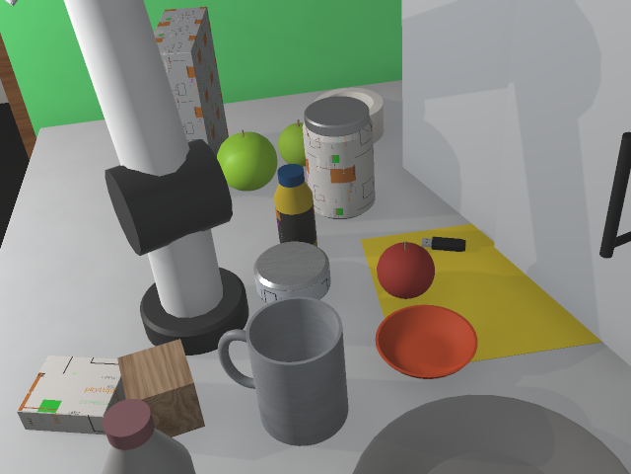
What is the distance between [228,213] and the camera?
717mm

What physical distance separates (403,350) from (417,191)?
0.296 metres

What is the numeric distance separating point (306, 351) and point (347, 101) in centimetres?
34.4

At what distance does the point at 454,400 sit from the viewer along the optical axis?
0.676 metres

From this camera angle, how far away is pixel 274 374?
62.3 centimetres

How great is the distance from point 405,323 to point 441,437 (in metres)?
0.146

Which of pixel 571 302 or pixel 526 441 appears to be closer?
pixel 526 441

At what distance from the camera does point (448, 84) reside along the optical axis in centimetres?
86.6

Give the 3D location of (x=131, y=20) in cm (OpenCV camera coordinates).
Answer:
(-15.9, -18.7, 64.5)

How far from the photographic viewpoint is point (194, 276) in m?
0.743

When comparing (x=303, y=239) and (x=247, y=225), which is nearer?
(x=303, y=239)

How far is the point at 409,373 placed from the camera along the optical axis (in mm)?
702

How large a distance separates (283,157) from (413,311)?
35.8 centimetres

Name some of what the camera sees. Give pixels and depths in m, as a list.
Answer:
- bowl (426, 341): 0.761 m
- jar (339, 156): 0.887 m

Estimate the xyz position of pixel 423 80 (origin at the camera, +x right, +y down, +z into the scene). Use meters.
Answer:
(0.132, -0.191, 0.912)

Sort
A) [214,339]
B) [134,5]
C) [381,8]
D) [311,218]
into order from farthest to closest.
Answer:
[381,8]
[311,218]
[214,339]
[134,5]

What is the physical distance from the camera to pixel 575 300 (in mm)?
763

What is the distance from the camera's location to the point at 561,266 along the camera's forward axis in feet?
2.514
